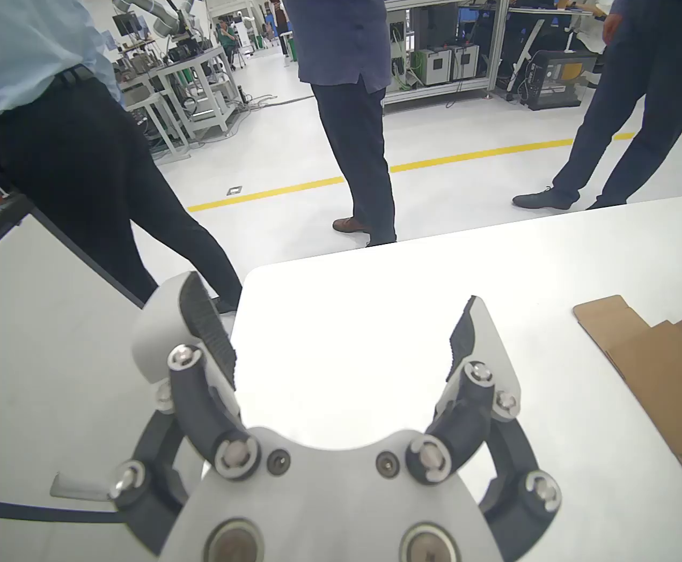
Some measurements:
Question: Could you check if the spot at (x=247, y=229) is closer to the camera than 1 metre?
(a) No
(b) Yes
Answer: a

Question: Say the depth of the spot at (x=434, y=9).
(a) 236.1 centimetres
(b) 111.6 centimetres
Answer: a

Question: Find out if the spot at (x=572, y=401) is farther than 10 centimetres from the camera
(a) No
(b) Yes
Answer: b

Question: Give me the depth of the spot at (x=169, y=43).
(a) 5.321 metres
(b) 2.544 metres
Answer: b

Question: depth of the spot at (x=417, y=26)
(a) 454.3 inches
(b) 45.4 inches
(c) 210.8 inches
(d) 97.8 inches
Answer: d

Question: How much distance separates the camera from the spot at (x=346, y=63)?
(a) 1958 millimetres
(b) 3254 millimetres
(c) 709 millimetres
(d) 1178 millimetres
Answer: c

